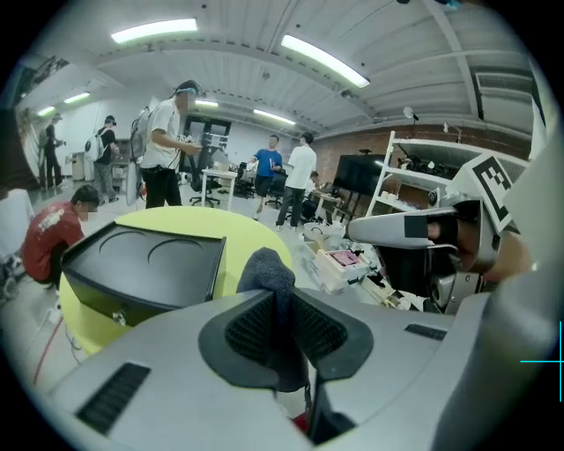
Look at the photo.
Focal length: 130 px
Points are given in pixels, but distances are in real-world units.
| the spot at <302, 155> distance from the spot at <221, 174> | 145 centimeters |
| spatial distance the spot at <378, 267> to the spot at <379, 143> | 265 centimeters |
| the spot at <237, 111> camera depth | 367 centimeters |
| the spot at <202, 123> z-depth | 423 centimeters |
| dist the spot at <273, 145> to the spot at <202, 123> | 421 centimeters |
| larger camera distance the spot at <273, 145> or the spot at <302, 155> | the spot at <273, 145> |
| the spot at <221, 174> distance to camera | 221 centimeters |
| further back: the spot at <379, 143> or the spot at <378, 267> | the spot at <379, 143> |
